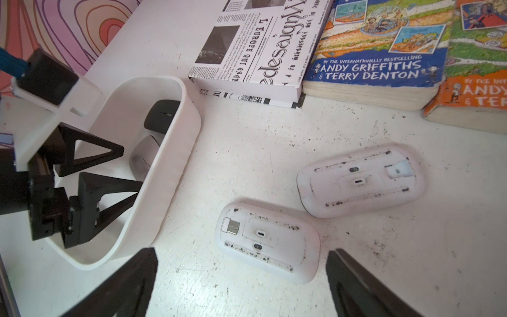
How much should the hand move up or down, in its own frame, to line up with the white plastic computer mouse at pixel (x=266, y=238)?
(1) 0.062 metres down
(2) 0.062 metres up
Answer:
1
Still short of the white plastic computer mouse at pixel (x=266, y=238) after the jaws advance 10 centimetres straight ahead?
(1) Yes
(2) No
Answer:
2
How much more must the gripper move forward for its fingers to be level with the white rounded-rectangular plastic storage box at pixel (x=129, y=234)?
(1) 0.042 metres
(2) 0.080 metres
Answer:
2
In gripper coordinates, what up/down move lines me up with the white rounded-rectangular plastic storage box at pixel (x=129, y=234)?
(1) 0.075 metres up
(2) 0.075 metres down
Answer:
2
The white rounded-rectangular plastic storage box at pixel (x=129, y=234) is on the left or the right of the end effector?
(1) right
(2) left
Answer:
2
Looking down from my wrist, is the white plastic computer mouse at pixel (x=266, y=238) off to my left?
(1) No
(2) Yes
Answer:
1
